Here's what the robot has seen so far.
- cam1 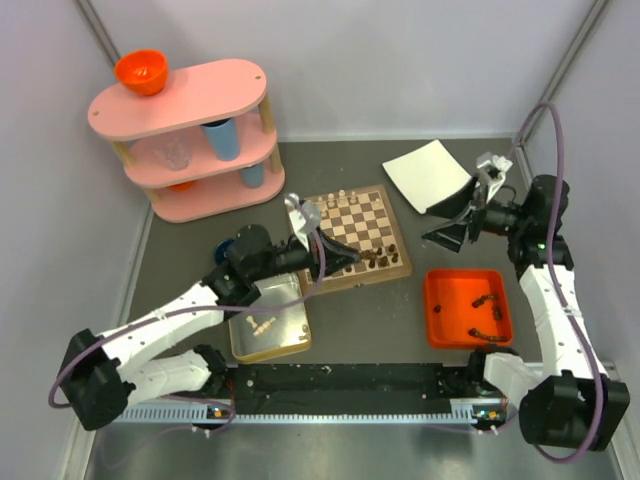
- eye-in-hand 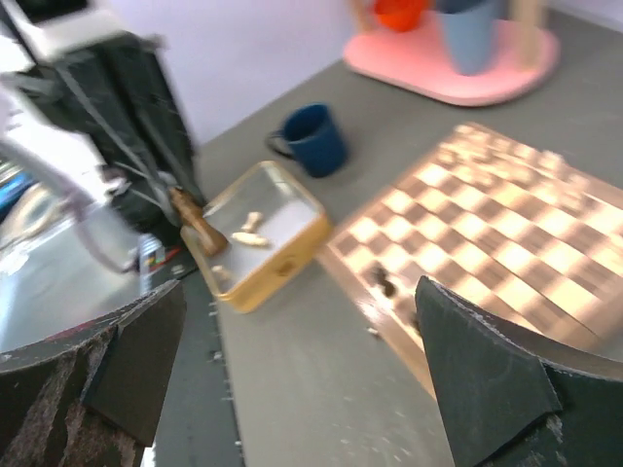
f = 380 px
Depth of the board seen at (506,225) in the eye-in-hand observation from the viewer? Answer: 16.4 inches
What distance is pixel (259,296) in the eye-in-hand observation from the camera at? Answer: 20.5 inches
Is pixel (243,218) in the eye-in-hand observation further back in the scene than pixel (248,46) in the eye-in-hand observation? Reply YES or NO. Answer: NO
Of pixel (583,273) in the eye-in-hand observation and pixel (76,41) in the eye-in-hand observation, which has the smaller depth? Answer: pixel (76,41) in the eye-in-hand observation
